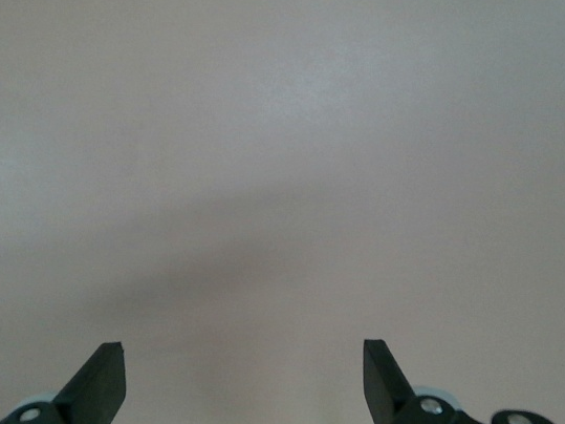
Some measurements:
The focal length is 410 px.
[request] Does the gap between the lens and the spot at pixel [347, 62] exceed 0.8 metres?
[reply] No
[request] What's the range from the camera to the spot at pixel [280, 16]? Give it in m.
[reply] About 0.570 metres
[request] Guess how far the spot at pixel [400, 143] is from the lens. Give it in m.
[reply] About 0.608 metres
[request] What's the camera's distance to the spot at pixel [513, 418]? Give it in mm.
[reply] About 102 millimetres
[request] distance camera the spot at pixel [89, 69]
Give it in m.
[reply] About 0.579 metres
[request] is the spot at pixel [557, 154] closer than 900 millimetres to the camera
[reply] Yes
